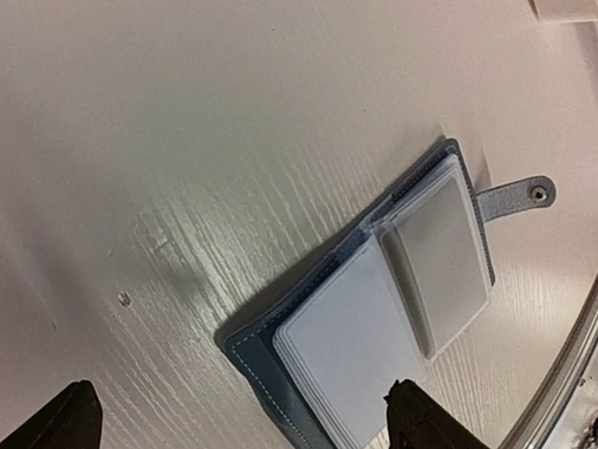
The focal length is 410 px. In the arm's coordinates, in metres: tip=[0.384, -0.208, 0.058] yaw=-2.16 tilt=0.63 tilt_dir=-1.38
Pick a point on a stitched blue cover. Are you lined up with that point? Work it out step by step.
Stitched blue cover: pixel (248, 349)
Where the gripper would land if lowered straight down: (176, 345)
Error right in the image ≈ 0.027 m
Error up in the image ≈ -0.004 m
Image right, in the arm's axes = (cos(yaw), sin(yaw)) = (cos(-2.16), sin(-2.16)) = (-0.556, -0.831)
Image up, in the arm's axes = (-sin(yaw), cos(yaw)) = (0.831, -0.556)
Move = error right · image right + error up · image up = 0.027 · (-0.556, -0.831) + (-0.004) · (0.831, -0.556) = (-0.018, -0.020) m
Goal = tip + move = (0.384, -0.208) + (-0.018, -0.020) = (0.366, -0.228) m
Distance to move = √((-0.018)² + (-0.020)²) = 0.027 m
Lined up (within 0.02 m)? 0.027 ≥ 0.02, so no
